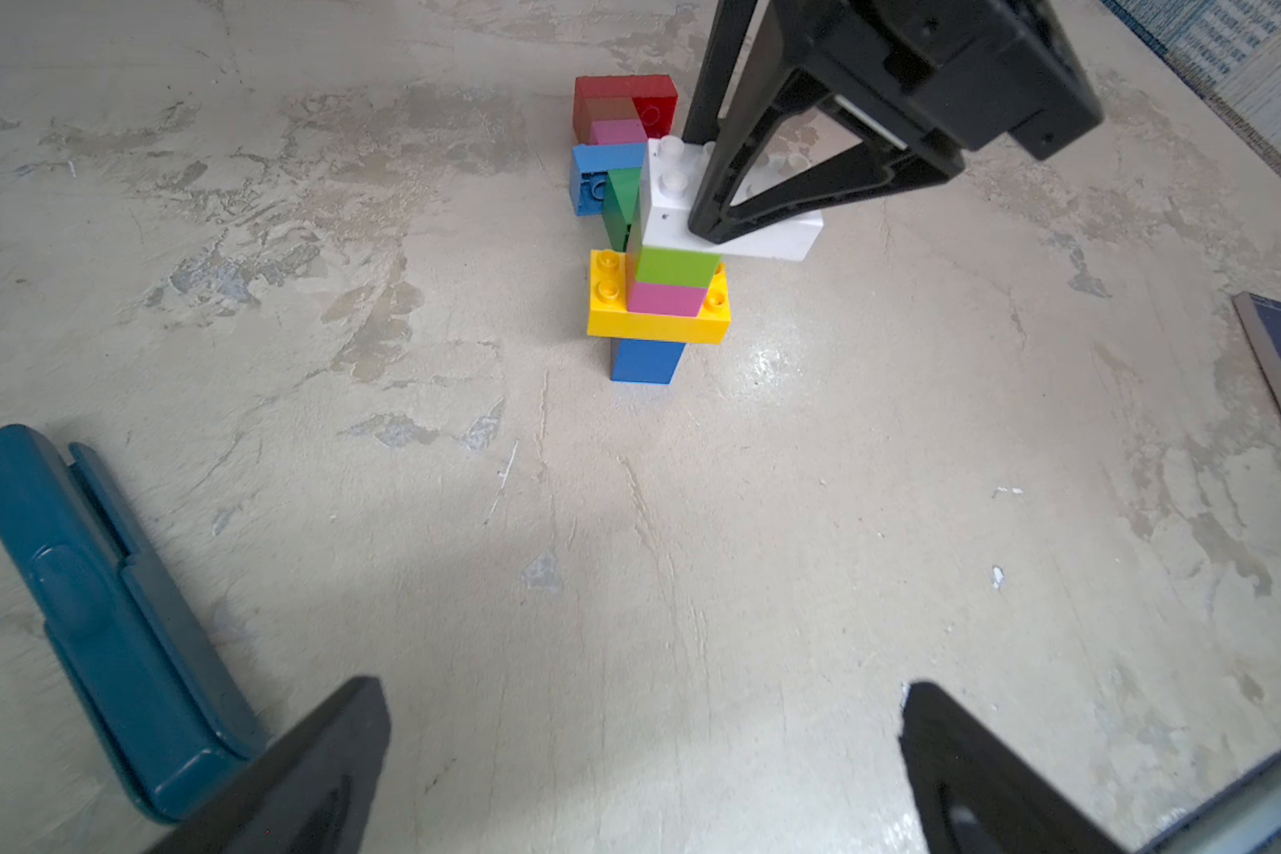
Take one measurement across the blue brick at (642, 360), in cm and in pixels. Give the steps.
Physical size ~ 3.1 cm
Edge pixels: (615, 359), (677, 363)
Size in pixels = sqrt((677 - 615)**2 + (363 - 359)**2) = 62 px
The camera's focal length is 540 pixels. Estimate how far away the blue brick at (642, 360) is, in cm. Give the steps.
Depth = focal length * physical size / size in pixels = 540 * 3.1 / 62 = 27.0 cm
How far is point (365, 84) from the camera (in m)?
0.344
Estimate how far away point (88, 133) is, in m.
0.293
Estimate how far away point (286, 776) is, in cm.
6.9
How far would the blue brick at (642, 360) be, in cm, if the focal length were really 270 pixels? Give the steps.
Depth = focal length * physical size / size in pixels = 270 * 3.1 / 62 = 13.5 cm
